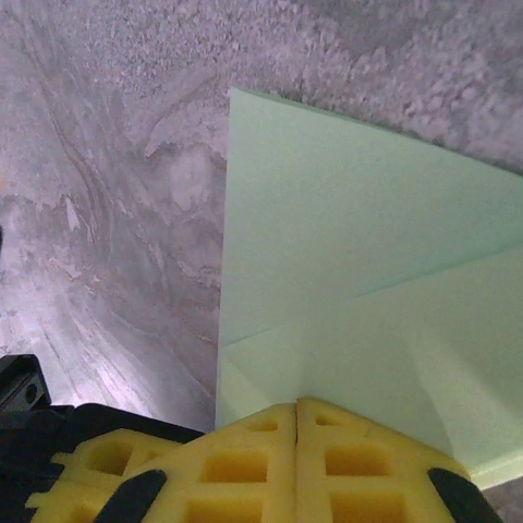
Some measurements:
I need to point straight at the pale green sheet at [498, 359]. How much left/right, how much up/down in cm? 2.6 centimetres to the right, 3.6 centimetres up
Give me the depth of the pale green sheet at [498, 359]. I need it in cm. 5.6 centimetres
